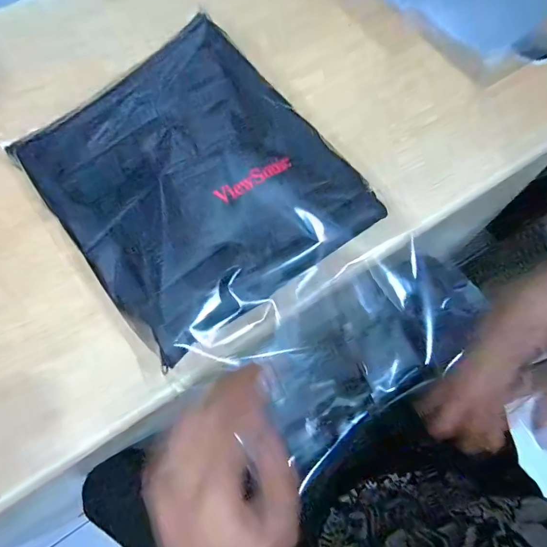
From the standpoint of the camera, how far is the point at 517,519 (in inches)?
10.88

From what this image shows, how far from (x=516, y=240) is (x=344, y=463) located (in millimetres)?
572

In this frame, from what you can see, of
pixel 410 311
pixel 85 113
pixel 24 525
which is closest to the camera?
pixel 410 311

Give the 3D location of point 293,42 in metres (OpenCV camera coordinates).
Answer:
(0.034, -0.394, 0.669)

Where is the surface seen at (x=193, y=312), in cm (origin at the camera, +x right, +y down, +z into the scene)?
(-6.9, 3.3, 33.2)

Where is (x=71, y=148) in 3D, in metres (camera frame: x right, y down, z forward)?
(-0.205, -0.127, 0.399)

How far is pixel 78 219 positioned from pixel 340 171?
10.22 inches

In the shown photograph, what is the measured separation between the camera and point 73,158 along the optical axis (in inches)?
15.61

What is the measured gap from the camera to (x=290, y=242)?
1.194ft

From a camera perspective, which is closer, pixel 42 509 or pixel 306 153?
pixel 306 153

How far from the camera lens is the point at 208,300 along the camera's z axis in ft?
1.111

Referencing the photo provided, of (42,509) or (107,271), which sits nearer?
(107,271)

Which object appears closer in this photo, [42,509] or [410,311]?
[410,311]

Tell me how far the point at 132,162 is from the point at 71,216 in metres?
0.079

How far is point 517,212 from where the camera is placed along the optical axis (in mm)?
721

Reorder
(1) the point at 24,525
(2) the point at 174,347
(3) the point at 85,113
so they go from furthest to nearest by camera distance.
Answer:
(1) the point at 24,525
(3) the point at 85,113
(2) the point at 174,347

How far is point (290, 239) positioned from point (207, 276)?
8.4cm

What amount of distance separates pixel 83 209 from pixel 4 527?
1149 mm

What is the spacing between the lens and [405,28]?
0.512 m

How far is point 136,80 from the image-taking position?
0.416m

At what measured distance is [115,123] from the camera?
402 mm

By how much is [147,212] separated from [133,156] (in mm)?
66

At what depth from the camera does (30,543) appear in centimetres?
102.6
